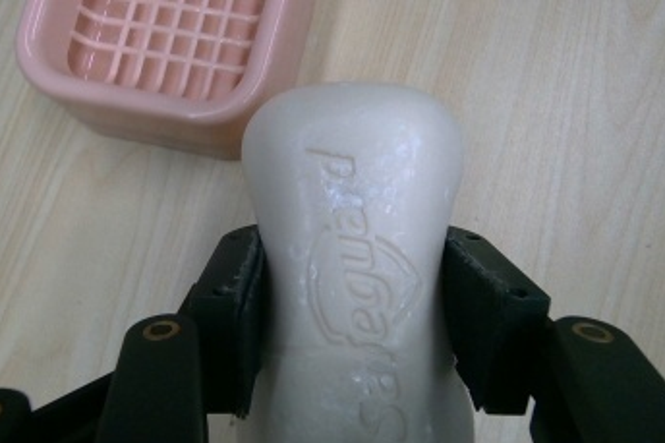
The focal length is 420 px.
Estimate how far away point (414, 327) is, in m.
0.072
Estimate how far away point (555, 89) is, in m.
0.155
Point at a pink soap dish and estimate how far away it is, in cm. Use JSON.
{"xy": [163, 70], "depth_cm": 14.5}
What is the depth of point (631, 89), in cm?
15.4
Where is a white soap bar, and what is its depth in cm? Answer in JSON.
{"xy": [350, 149], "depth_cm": 7.4}
